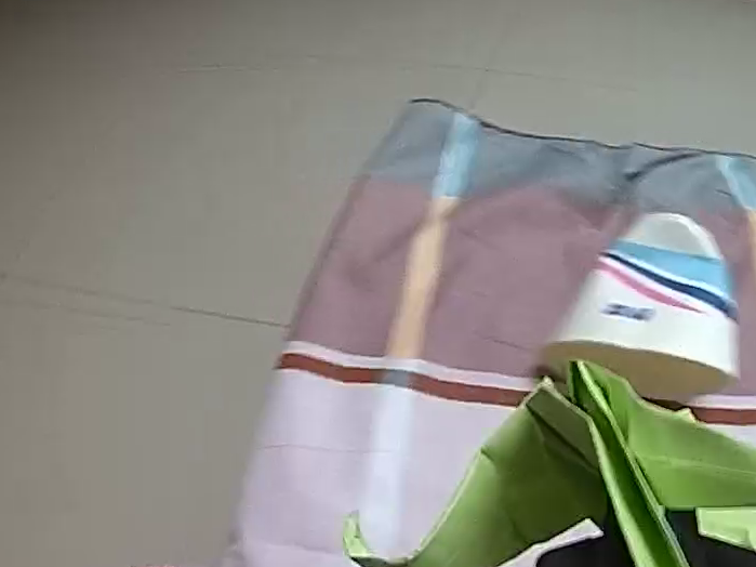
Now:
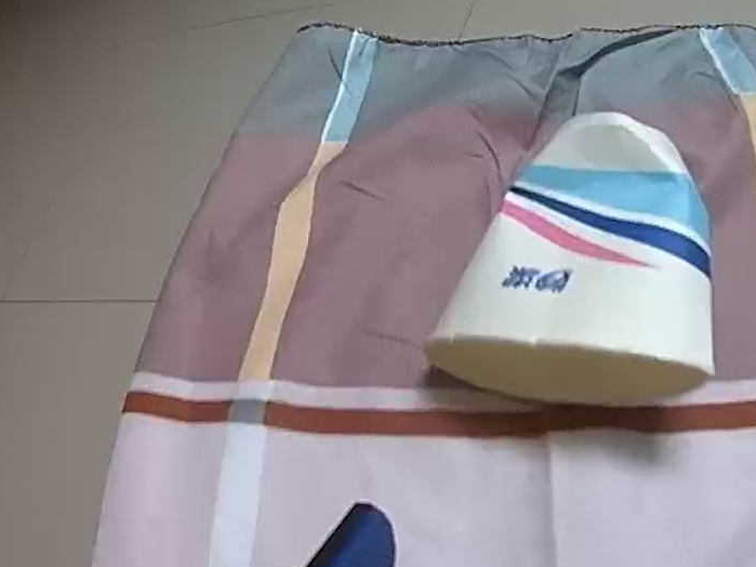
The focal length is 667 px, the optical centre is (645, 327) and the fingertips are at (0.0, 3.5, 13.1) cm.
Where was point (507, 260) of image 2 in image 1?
[606, 298]
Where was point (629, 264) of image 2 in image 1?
[688, 310]
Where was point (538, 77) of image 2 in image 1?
[608, 177]
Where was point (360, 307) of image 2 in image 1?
[480, 319]
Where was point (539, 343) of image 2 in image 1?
[633, 349]
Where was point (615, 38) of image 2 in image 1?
[660, 155]
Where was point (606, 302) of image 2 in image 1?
[676, 331]
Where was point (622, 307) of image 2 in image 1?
[686, 335]
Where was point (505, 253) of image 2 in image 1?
[604, 294]
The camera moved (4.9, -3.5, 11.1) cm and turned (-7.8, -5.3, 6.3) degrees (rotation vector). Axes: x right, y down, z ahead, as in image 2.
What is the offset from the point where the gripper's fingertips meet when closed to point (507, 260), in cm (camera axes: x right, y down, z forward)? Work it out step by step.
Same point in image 1: (606, 298)
Lens distortion: small
Without the rotation = (606, 298) rotated by (7.8, 5.3, -6.3) degrees = (660, 207)
Parallax in x = 660 − 507 = 153 px
Pixels from centre = 660 − 645 = 15 px
Depth = (focal length × move right − pixels from centre × move ahead) / parallax = (667 × 4.9 − 15 × 11.1) / 153 = (3268.3 − 166.5) / 153 = 3101.8 / 153 = 20.3 cm
Right of the camera = (x − centre x) × depth / focal length = (507 − 645) × 20.3 / 667 = -4.2 cm
Down from the camera = (y − centre y) × depth / focal length = (260 − 327) × 20.3 / 667 = -2.0 cm
From the fingertips = (right, down, depth) − fingertips = (-4.2, -2.0, 20.3) − (0.0, 3.5, 13.1) = (-4.2, -5.5, 7.2) cm
Between the fingers? no
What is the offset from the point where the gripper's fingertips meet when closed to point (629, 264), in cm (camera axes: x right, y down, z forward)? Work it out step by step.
Same point in image 1: (688, 310)
Lens distortion: small
Without the rotation = (688, 310) rotated by (7.8, 5.3, -6.3) degrees = (744, 210)
Parallax in x = 744 − 629 = 115 px
Pixels from centre = 744 − 645 = 99 px
Depth = (focal length × move right − pixels from centre × move ahead) / parallax = (667 × 4.9 − 99 × 11.1) / 115 = (3268.3 − 1098.9) / 115 = 2169.4 / 115 = 18.9 cm
Right of the camera = (x − centre x) × depth / focal length = (629 − 645) × 18.9 / 667 = -0.5 cm
Down from the camera = (y − centre y) × depth / focal length = (264 − 327) × 18.9 / 667 = -1.8 cm
From the fingertips = (right, down, depth) − fingertips = (-0.5, -1.8, 18.9) − (0.0, 3.5, 13.1) = (-0.5, -5.3, 5.8) cm
Between the fingers? no
